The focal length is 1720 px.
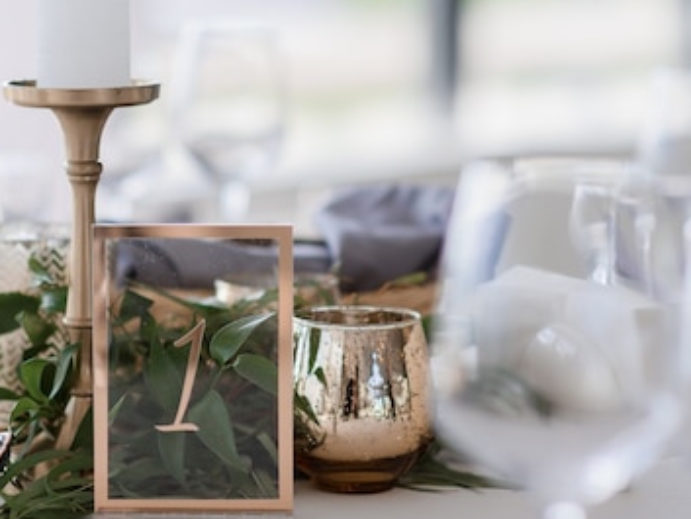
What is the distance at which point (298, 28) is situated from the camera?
18.8 ft

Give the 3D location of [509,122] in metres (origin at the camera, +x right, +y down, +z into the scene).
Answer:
(0.44, -0.36, 4.60)

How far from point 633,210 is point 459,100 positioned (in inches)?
119

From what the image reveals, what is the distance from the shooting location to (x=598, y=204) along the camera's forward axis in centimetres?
93

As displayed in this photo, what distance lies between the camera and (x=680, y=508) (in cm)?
102

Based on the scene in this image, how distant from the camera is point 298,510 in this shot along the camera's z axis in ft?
3.29

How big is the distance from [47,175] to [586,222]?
83 centimetres

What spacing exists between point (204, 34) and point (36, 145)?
1279 millimetres

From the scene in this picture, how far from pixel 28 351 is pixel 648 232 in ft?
1.30

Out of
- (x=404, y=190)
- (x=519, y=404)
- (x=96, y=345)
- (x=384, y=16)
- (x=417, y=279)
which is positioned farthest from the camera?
(x=384, y=16)

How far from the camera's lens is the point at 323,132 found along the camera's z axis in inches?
208

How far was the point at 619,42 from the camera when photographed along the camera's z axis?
463 cm

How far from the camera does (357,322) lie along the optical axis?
107 centimetres

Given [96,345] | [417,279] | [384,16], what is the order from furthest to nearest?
[384,16]
[417,279]
[96,345]

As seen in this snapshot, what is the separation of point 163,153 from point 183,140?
144 millimetres

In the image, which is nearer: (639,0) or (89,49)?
(89,49)

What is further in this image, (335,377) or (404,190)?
(404,190)

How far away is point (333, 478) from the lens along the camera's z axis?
103 centimetres

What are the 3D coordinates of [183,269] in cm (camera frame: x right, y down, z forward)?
(-10, 1, 103)

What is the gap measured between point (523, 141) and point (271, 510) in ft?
10.5

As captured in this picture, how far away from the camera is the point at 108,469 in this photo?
978 mm

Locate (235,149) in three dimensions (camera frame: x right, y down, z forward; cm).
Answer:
(-10, -10, 151)

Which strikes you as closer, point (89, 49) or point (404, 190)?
point (89, 49)
